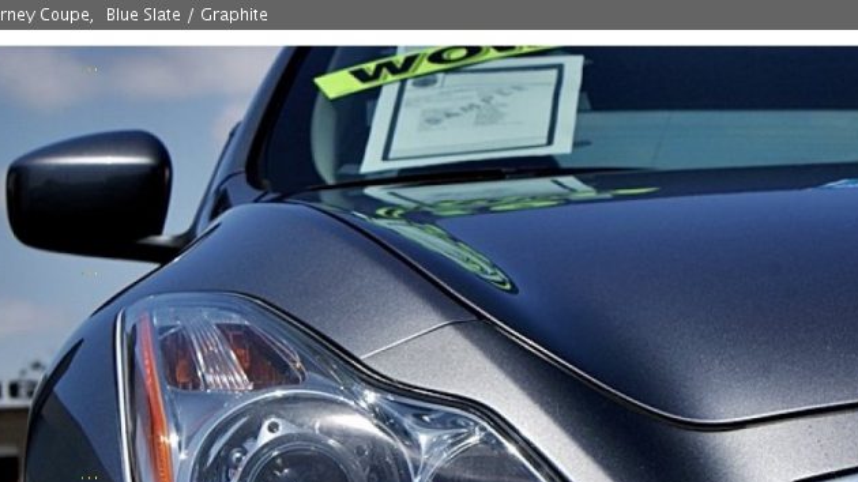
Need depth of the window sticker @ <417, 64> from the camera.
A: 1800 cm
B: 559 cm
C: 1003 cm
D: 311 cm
D: 311 cm
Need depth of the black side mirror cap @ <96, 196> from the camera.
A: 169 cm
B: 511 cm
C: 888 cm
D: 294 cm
D: 294 cm
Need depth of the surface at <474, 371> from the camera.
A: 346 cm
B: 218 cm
B: 218 cm
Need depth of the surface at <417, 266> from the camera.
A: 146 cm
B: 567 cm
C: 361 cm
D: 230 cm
D: 230 cm
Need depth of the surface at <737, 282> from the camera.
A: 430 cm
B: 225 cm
B: 225 cm
